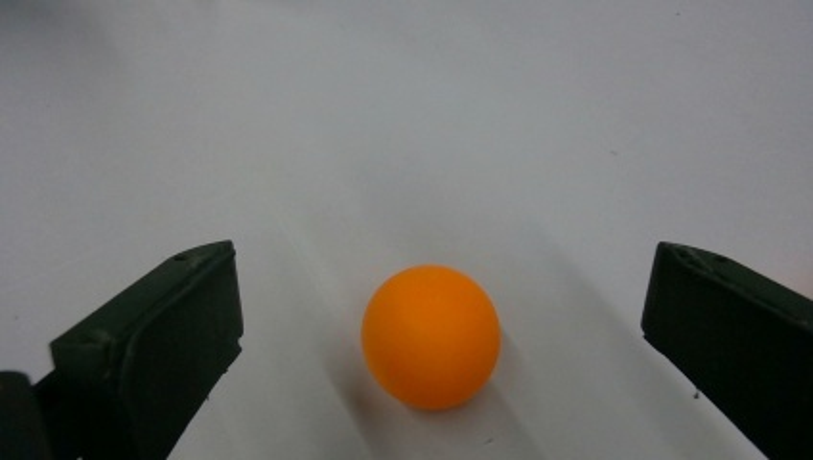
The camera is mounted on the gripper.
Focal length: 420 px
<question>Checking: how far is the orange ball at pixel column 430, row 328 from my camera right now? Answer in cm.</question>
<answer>10.4 cm.</answer>
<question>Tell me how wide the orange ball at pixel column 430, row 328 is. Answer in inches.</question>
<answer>1.5 in.</answer>
